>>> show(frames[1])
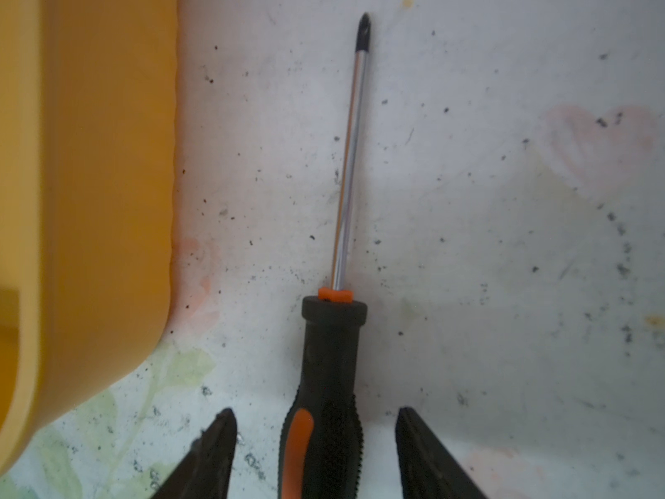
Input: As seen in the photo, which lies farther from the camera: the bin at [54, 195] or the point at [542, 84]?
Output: the point at [542, 84]
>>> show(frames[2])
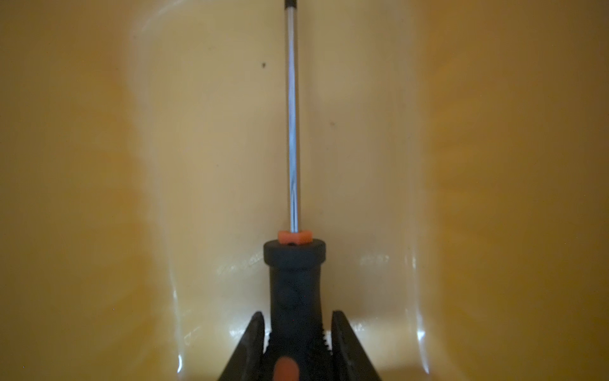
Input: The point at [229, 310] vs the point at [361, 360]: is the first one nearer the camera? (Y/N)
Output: N
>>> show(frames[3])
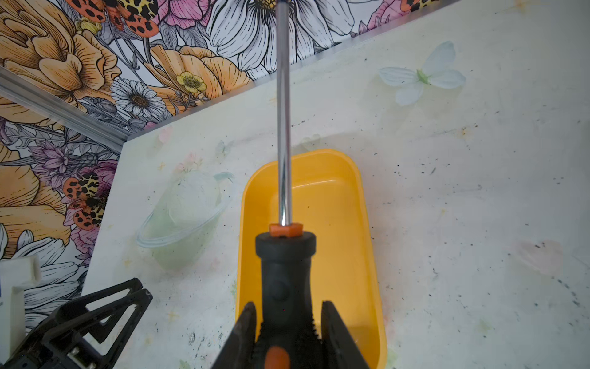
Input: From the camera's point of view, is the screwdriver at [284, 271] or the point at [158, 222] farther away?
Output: the point at [158, 222]
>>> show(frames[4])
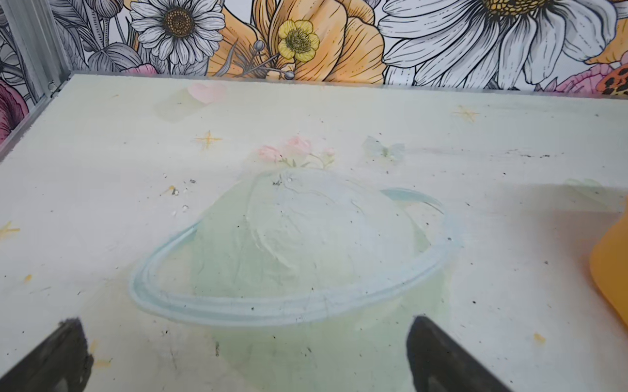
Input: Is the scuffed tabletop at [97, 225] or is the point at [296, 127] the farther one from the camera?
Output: the point at [296, 127]
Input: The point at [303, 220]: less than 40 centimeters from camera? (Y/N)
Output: Y
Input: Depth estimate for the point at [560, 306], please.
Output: 29.0 centimeters
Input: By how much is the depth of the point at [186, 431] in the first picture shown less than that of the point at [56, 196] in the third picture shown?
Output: 40.4 centimeters
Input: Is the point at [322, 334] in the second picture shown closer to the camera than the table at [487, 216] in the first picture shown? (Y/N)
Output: Y
